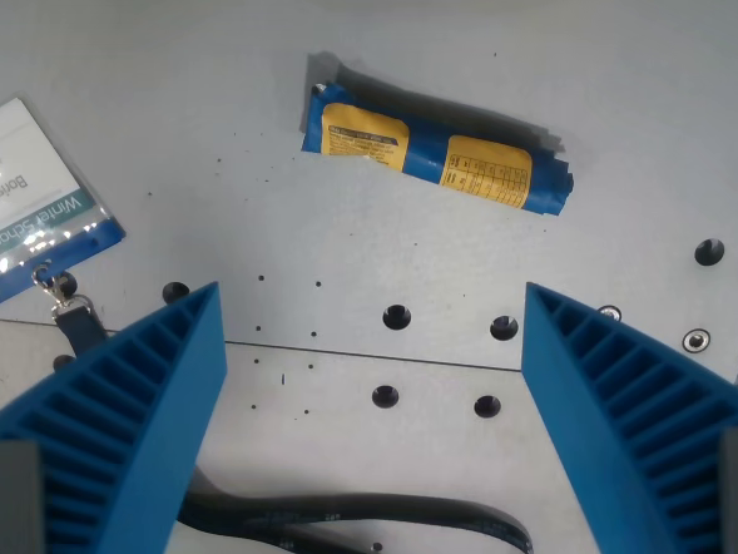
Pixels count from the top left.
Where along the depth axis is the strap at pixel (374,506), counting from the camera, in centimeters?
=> 55.4 centimeters
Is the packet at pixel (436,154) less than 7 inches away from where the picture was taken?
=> No
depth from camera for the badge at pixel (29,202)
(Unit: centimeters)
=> 46.3 centimeters
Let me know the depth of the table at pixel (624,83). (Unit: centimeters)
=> 43.1 centimeters
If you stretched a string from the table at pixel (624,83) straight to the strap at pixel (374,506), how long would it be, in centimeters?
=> 33.5 centimeters
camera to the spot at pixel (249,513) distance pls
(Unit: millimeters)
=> 554 millimeters
